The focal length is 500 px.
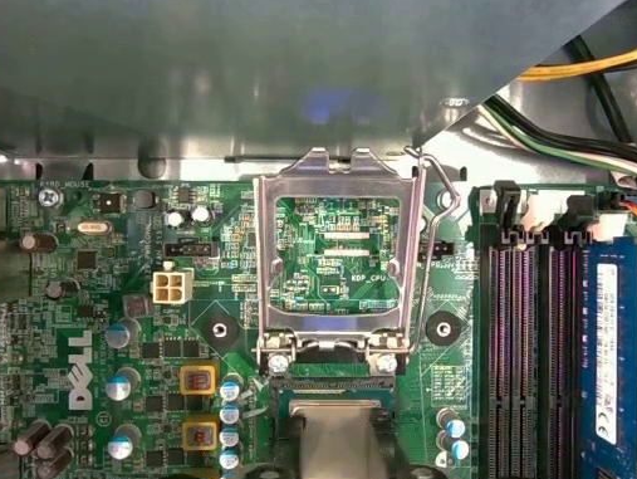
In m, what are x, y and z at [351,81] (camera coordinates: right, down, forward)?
(0.006, -0.028, 0.088)

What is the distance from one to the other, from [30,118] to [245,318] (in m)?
0.087

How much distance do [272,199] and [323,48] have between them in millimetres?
83

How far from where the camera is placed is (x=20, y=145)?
14.7 centimetres

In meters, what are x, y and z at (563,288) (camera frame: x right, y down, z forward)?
(0.082, 0.016, 0.166)

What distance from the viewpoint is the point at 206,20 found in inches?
2.49

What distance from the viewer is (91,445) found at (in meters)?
0.163

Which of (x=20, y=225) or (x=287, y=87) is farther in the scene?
(x=20, y=225)

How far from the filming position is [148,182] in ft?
0.541

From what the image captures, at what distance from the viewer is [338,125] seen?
12.3 centimetres

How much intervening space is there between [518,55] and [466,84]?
0.015m

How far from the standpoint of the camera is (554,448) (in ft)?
0.545

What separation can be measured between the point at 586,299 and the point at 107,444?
16.6 cm

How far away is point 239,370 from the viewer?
16.6cm

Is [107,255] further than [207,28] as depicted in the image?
Yes

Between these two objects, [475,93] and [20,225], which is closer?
[475,93]

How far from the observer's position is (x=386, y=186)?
0.144 meters

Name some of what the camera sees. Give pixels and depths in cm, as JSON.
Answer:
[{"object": "blue memory module", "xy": [609, 375], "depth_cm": 15.1}, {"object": "load plate", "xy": [341, 181], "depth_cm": 14.2}, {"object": "cpu", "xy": [337, 444], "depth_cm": 15.8}, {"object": "socket", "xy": [334, 382], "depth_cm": 16.4}, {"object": "green motherboard", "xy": [97, 313], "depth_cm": 16.4}]
